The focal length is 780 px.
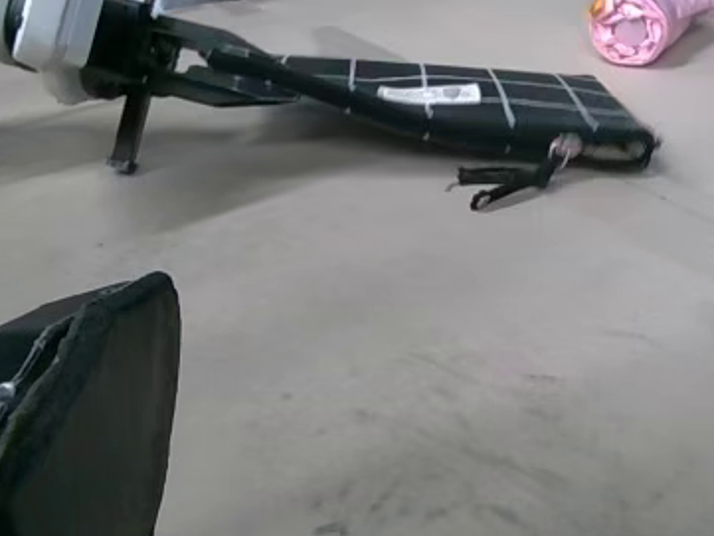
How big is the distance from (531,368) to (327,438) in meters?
0.068

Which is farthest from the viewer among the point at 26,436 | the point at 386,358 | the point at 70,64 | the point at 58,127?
the point at 58,127

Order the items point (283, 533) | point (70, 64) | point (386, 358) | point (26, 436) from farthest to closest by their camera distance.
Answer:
point (70, 64) > point (386, 358) > point (283, 533) > point (26, 436)

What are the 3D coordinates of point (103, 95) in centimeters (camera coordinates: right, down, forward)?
(-12.7, -8.7, 38.8)

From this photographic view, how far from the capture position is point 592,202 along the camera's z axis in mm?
341

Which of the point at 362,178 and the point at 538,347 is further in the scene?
the point at 362,178

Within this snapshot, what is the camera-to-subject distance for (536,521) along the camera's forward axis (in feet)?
0.645

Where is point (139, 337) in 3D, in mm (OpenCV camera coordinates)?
(-23, 7, 85)

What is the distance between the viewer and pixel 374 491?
0.208 metres

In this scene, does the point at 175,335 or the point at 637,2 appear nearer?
the point at 175,335

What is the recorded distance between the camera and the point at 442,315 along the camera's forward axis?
0.898 feet

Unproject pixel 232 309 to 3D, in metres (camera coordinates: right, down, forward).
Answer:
(-0.045, 0.015, 0.285)

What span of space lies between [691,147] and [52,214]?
1.018 ft

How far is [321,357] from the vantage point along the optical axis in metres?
0.259

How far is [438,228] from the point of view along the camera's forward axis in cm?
32.8

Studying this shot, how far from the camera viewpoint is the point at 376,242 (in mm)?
321

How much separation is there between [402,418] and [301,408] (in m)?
0.030

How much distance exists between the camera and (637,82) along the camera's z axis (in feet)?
1.573

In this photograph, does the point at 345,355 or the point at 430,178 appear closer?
the point at 345,355

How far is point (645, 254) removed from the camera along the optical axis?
0.994ft

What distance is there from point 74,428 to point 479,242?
0.856ft

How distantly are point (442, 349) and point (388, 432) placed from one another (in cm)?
4.2

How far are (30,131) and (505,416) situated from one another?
34.4cm
